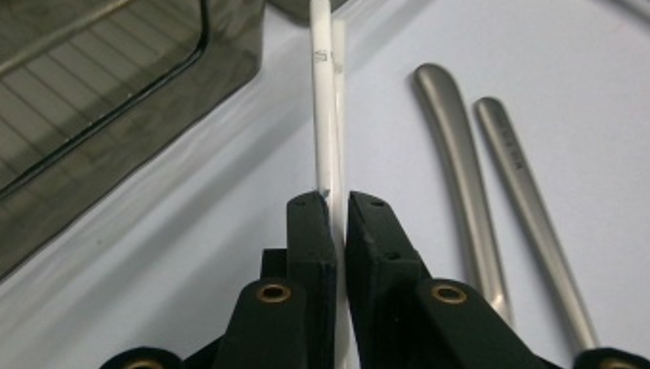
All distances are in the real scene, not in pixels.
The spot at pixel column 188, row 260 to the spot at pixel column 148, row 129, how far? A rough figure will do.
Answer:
2 inches
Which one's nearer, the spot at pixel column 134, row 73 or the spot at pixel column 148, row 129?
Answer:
The spot at pixel column 148, row 129
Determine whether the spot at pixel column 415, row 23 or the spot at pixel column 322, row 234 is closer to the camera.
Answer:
The spot at pixel column 322, row 234
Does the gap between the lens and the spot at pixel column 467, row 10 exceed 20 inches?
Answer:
No
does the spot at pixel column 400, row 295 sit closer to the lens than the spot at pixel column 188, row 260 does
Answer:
Yes
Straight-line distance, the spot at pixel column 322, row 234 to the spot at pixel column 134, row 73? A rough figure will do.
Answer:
5 inches
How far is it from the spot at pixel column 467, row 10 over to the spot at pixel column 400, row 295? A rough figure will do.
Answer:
7 inches
